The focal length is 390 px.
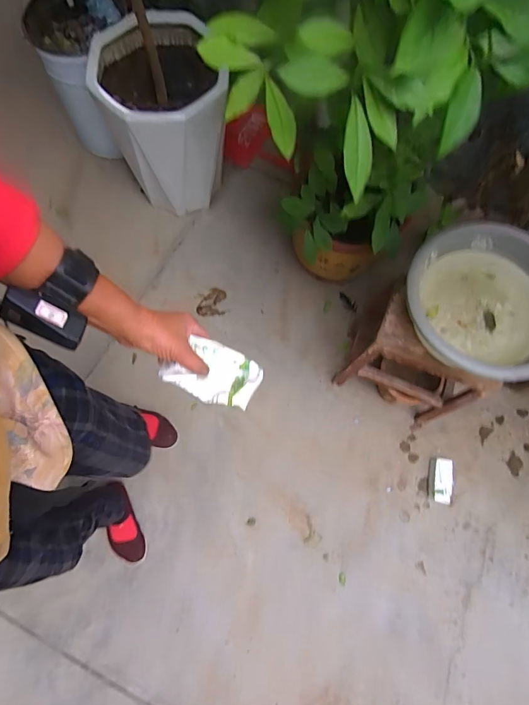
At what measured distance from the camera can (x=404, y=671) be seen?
95.0cm

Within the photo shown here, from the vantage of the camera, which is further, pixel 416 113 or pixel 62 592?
pixel 62 592

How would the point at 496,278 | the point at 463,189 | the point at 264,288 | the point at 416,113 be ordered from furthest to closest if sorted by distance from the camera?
the point at 264,288
the point at 463,189
the point at 496,278
the point at 416,113

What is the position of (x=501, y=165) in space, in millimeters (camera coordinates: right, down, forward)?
(510, -392, 917)

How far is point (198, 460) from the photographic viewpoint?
1132 millimetres

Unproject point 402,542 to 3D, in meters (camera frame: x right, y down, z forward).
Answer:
(0.398, 0.555, 1.072)

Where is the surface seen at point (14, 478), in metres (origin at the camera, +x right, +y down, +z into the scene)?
(-0.238, 0.122, 0.352)

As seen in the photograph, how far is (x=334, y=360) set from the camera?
1282 mm

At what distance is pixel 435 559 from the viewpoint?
1.065 m

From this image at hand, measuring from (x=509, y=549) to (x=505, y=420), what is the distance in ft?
1.268

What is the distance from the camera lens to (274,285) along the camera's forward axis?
4.518 ft

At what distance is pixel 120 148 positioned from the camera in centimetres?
137.9

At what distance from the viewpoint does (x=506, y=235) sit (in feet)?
2.873

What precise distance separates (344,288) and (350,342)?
0.184 m

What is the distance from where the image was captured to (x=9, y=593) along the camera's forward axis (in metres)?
0.941

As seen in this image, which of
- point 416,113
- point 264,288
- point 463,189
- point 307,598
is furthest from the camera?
point 264,288

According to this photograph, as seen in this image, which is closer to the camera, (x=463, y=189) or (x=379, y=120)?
(x=379, y=120)

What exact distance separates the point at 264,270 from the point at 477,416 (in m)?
0.840

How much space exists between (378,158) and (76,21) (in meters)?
1.027

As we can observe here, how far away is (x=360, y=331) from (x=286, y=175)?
27.13 inches

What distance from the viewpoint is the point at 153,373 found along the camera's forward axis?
119.9 centimetres

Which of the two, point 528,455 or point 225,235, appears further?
point 225,235

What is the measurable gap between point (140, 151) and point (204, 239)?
0.327m
